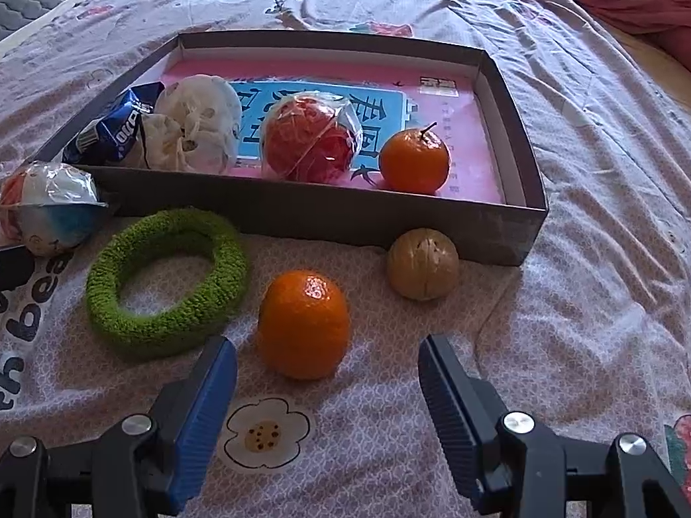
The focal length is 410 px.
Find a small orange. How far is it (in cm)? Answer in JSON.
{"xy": [413, 160], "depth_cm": 20.2}
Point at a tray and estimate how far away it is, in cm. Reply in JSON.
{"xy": [491, 208], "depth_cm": 17.2}
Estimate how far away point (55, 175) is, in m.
0.17
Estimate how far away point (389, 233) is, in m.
0.19
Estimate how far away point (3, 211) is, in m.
0.16
